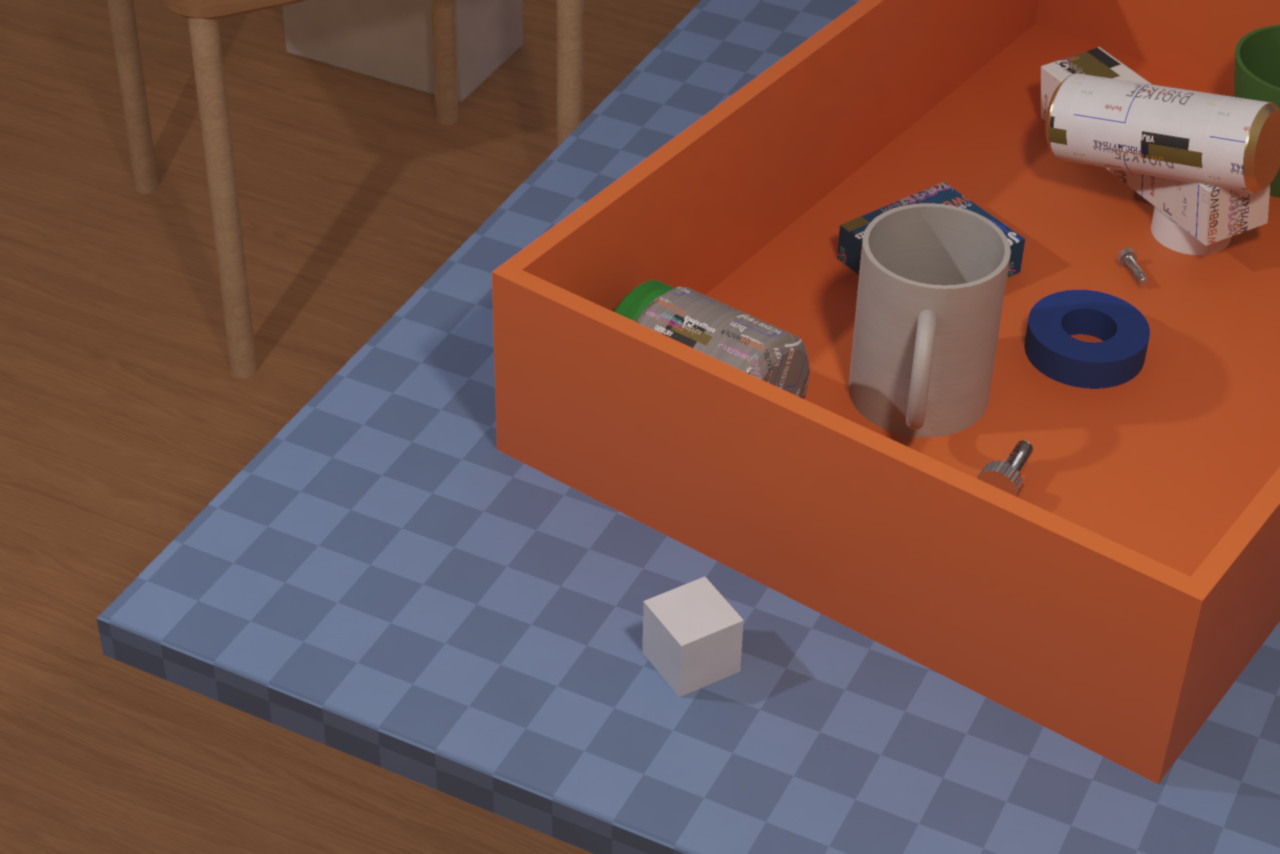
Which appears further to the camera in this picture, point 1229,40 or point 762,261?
point 1229,40

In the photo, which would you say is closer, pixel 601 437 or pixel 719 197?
pixel 601 437

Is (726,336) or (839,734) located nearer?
(839,734)

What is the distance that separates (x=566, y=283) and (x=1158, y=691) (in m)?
0.38

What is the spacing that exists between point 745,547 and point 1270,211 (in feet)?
1.57

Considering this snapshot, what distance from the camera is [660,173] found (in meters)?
1.27

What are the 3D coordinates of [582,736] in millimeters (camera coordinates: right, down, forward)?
(-27, 148, 1104)

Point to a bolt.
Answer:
(1130, 262)

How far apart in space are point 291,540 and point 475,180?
1.58 meters

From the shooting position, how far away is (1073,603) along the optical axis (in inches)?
41.70

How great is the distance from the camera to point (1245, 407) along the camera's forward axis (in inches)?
51.21

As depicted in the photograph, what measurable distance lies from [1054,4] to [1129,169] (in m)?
0.27

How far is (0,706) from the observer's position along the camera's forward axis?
2083 mm

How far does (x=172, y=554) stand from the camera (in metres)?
1.20

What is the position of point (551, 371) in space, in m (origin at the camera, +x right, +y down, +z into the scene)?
(-0.046, -0.029, 1.201)

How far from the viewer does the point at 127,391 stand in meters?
2.43

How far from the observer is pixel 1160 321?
136.1 cm

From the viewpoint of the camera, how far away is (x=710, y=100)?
154.7cm
